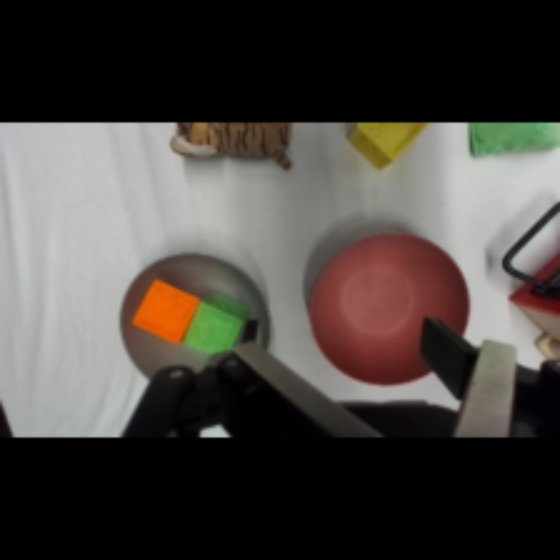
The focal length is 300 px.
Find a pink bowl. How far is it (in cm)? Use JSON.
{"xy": [388, 303], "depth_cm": 39.2}
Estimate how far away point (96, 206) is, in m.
0.390
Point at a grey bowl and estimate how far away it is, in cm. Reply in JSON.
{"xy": [193, 273], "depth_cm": 38.9}
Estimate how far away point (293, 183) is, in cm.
37.4
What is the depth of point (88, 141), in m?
0.375
